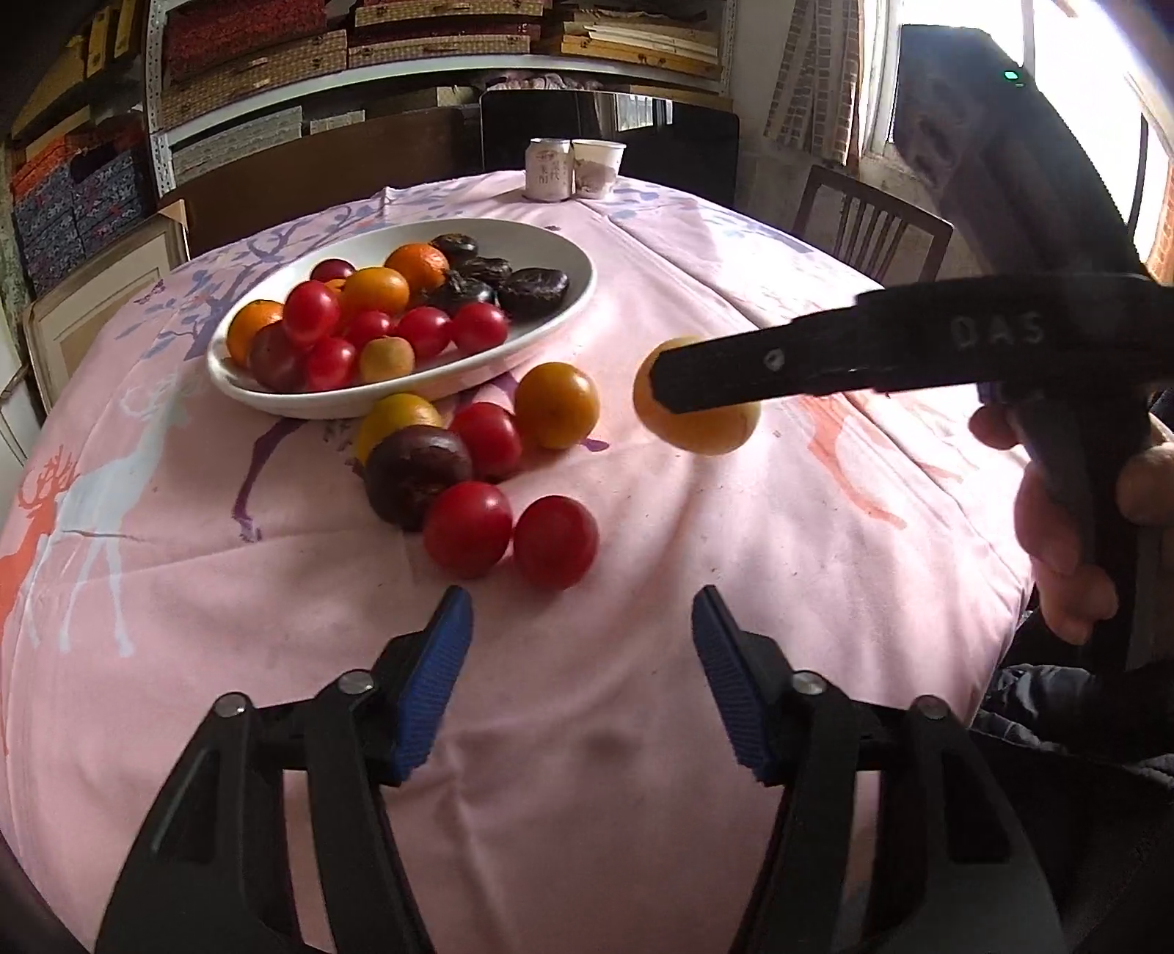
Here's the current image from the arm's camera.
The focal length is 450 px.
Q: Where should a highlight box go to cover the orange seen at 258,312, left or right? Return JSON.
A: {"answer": "left"}
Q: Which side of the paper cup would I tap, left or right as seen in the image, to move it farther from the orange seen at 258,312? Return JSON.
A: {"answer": "left"}
